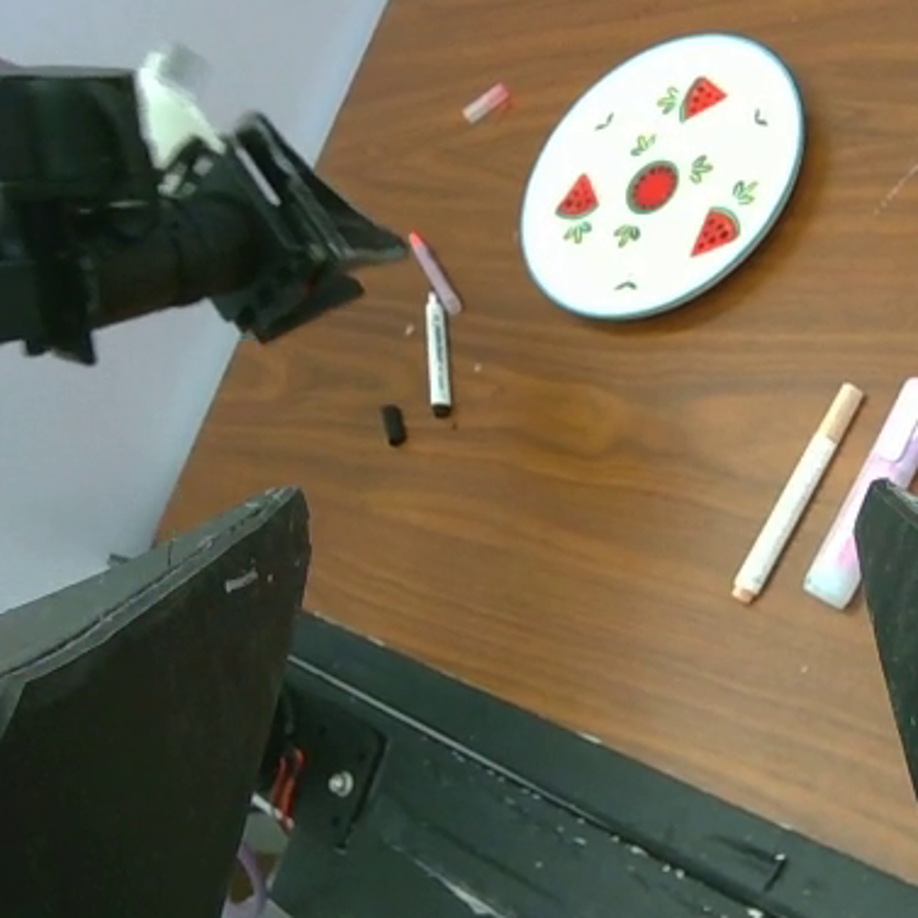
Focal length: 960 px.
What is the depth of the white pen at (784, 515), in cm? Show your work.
Real span ≈ 12.2 cm
Endpoints: (739, 600), (853, 388)
Span in pixels = √((853 − 739)² + (600 − 388)²) = 241 px
Distance from the camera = focal length × real span / span in pixels = 960 × 12.2 / 241 = 48.6 cm
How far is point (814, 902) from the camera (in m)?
0.414
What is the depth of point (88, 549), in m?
0.817
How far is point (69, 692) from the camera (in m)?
0.083
